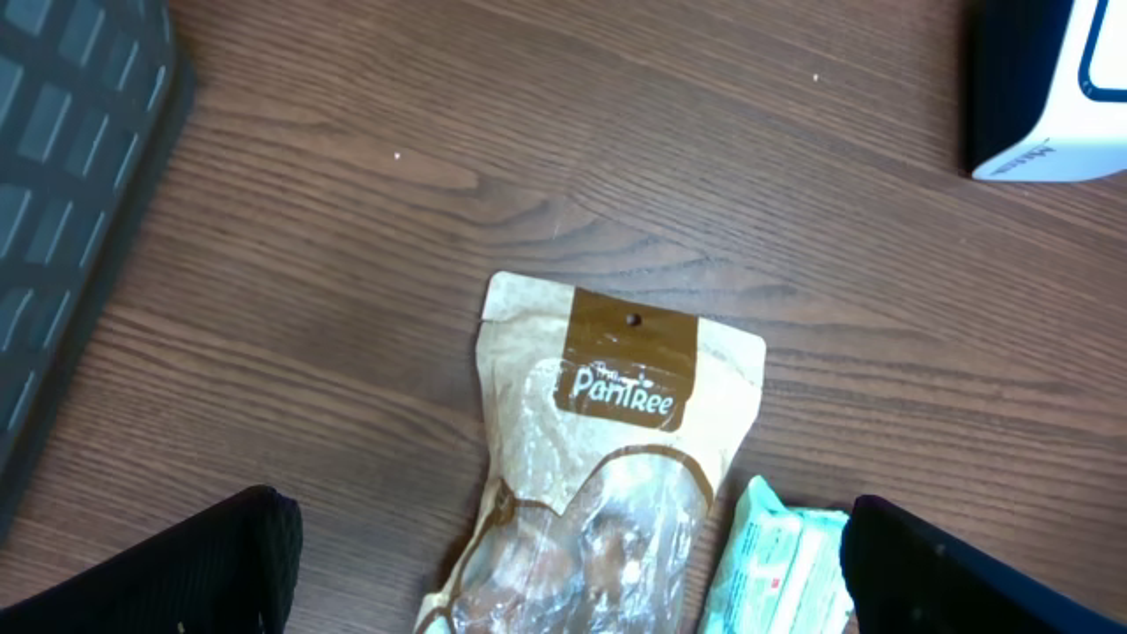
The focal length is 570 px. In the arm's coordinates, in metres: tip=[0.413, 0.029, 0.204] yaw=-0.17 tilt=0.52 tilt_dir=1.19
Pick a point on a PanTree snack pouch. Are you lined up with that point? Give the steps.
PanTree snack pouch: at (624, 381)
Spot straight below the gripper: (517, 406)
Error right in the picture ~ 0.053 m
Error up in the picture ~ 0.013 m
Picture right, in the arm's axes = (cos(yaw), sin(yaw)) = (cos(-0.17), sin(-0.17)) = (0.986, -0.169)
Picture up, in the arm's axes = (-sin(yaw), cos(yaw)) = (0.169, 0.986)
Move = error right * picture right + error up * picture up = 0.053 * (0.986, -0.169) + 0.013 * (0.169, 0.986) = (0.054, 0.004) m
Target = tip + move = (0.413, 0.029) + (0.054, 0.004) = (0.467, 0.033) m
Length of the move = sqrt(0.054**2 + 0.004**2) = 0.054 m
Lined up (within 0.02 m)? 0.054 >= 0.02, so no
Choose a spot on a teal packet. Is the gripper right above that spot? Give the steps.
Teal packet: at (777, 596)
Spot straight below the gripper: (517, 406)
Error right in the picture ~ 0.134 m
Error up in the picture ~ -0.096 m
Picture right, in the arm's axes = (cos(yaw), sin(yaw)) = (cos(-0.17), sin(-0.17)) = (0.986, -0.169)
Picture up, in the arm's axes = (-sin(yaw), cos(yaw)) = (0.169, 0.986)
Move = error right * picture right + error up * picture up = 0.134 * (0.986, -0.169) + (-0.096) * (0.169, 0.986) = (0.116, -0.117) m
Target = tip + move = (0.413, 0.029) + (0.116, -0.117) = (0.529, -0.088) m
Length of the move = sqrt(0.116**2 + (-0.117)**2) = 0.165 m
Lined up (within 0.02 m)? 0.165 >= 0.02, so no
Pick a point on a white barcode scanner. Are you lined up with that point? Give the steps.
White barcode scanner: at (1046, 108)
Spot straight below the gripper: (517, 406)
Error right in the picture ~ 0.252 m
Error up in the picture ~ 0.149 m
Picture right, in the arm's axes = (cos(yaw), sin(yaw)) = (cos(-0.17), sin(-0.17)) = (0.986, -0.169)
Picture up, in the arm's axes = (-sin(yaw), cos(yaw)) = (0.169, 0.986)
Move = error right * picture right + error up * picture up = 0.252 * (0.986, -0.169) + 0.149 * (0.169, 0.986) = (0.274, 0.104) m
Target = tip + move = (0.413, 0.029) + (0.274, 0.104) = (0.687, 0.133) m
Length of the move = sqrt(0.274**2 + 0.104**2) = 0.293 m
Lined up (within 0.02 m)? 0.293 >= 0.02, so no
